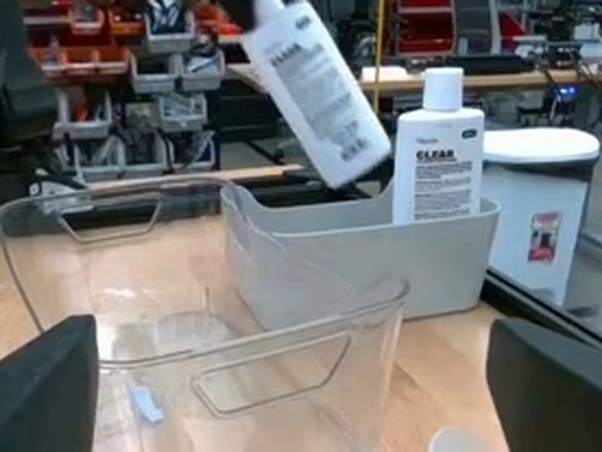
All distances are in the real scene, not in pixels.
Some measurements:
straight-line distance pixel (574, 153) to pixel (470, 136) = 2214 mm
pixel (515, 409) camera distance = 102 mm
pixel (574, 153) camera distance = 2576 mm
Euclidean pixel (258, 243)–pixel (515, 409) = 415 mm
